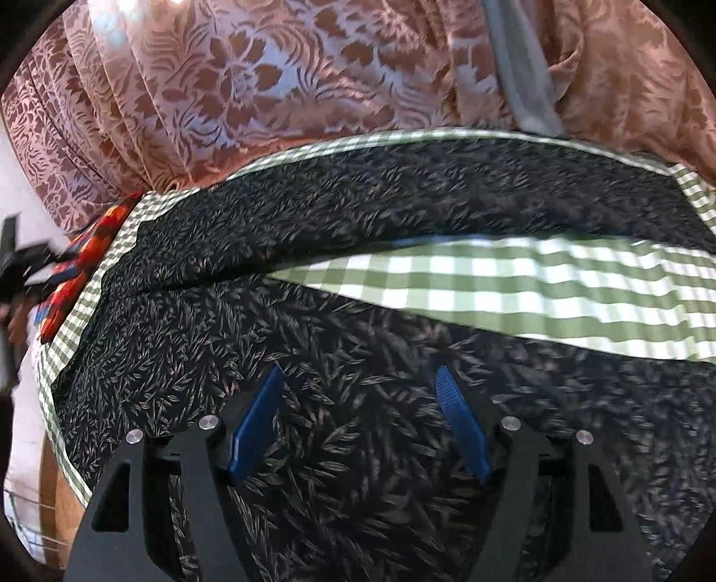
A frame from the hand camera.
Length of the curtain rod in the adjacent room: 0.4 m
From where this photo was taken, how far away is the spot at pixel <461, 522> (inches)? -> 3.4 inches
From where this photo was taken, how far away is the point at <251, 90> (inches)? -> 12.5 inches
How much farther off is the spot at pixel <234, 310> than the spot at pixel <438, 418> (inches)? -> 2.6 inches
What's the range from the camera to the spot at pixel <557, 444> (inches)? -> 2.4 inches
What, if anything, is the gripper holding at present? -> The gripper does not appear to be holding anything.
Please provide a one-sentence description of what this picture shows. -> A gripper with two blue-padded fingers is positioned over a dark, leaf-patterned fabric that lies partly folded on a green and white checked cloth, with shiny floral fabric in the background.
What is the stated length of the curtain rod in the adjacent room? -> The stated length of the curtain rod is 0.4 m.
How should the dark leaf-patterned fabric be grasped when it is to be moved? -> Pinch it gently by an edge.
